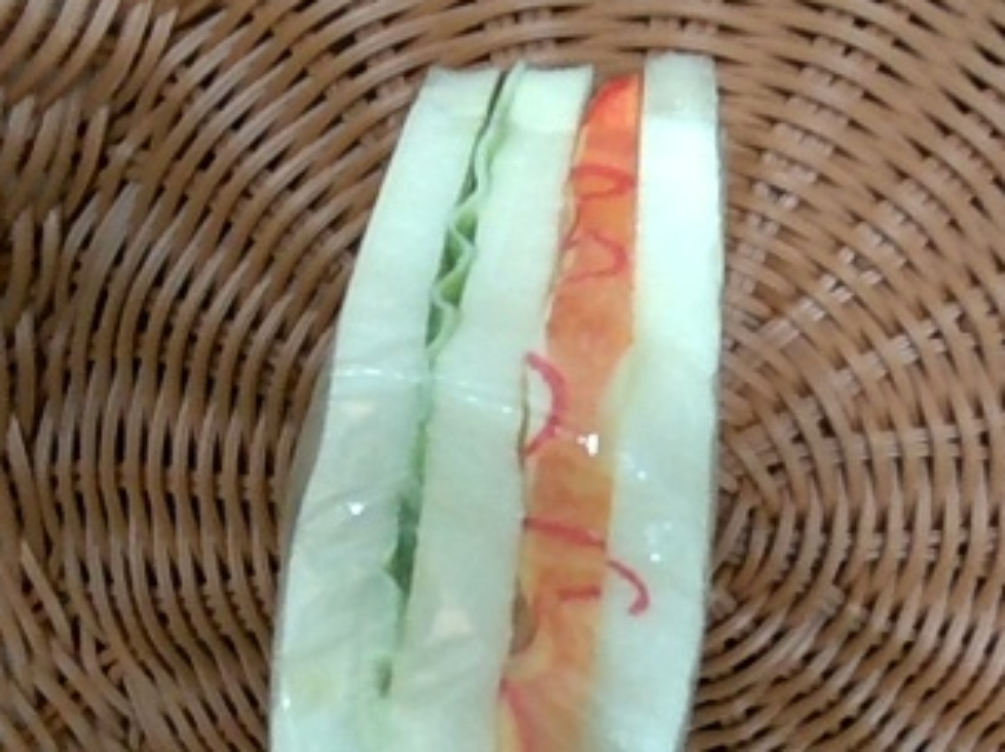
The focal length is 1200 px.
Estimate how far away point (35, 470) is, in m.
0.22
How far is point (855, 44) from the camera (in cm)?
19.7
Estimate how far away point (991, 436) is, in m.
0.21
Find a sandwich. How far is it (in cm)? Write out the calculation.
Pixel: (507, 611)
Opposite edges: (279, 612), (700, 638)
Size in pixels = √((700 − 279)² + (638 − 612)²) = 422 px
Real size ≈ 4.9 cm
Depth = focal length × real size ÷ size in pixels = 1200 × 4.9 ÷ 422 = 13.9 cm
